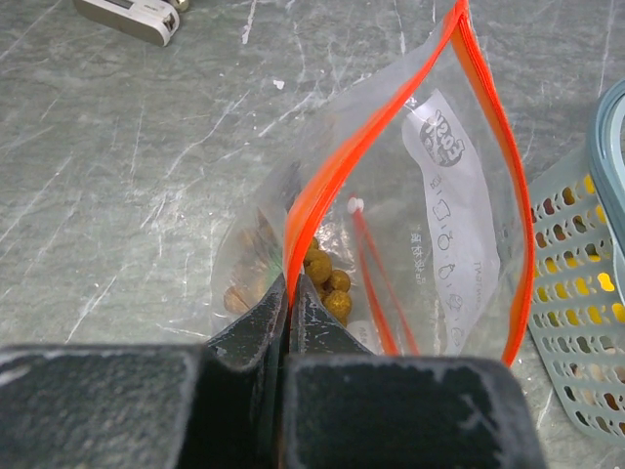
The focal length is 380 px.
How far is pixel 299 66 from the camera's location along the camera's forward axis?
0.430 m

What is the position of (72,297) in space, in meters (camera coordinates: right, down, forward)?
(-0.210, 0.053, 0.334)

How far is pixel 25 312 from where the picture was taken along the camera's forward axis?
0.326m

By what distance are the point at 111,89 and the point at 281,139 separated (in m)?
0.184

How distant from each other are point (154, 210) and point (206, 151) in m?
0.078

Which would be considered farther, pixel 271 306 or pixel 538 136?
pixel 538 136

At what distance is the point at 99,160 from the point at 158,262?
121mm

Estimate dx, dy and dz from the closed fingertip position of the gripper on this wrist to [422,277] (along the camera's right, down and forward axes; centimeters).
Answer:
(10.4, 1.9, 21.3)

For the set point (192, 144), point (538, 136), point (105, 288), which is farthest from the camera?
point (538, 136)

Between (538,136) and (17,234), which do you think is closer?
(17,234)

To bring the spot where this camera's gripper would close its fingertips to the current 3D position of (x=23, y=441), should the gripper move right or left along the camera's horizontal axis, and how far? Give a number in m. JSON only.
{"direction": "left", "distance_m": 0.024}

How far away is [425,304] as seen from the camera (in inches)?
14.03

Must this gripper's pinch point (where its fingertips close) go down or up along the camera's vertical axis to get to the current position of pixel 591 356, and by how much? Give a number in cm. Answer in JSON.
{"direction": "down", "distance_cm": 7.5}

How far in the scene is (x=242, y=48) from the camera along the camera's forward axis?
42.8cm

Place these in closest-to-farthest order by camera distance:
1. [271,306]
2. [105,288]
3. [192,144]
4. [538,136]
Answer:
[271,306] → [105,288] → [192,144] → [538,136]

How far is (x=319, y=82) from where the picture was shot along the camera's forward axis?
1.403 feet

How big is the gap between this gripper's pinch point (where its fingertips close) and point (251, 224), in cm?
22.6

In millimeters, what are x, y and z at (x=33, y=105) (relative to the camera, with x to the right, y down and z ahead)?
(-279, -133, 380)

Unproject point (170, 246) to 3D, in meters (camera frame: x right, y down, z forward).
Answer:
(-0.132, 0.009, 0.356)

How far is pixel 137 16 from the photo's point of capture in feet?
1.289

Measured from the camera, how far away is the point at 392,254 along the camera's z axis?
1.178ft

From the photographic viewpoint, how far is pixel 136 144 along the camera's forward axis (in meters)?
0.381

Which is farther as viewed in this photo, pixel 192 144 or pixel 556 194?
pixel 192 144

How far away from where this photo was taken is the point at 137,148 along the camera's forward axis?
380mm

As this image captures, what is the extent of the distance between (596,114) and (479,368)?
0.288 metres

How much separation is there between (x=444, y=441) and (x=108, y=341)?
1.176 ft

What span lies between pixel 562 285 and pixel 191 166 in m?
0.352
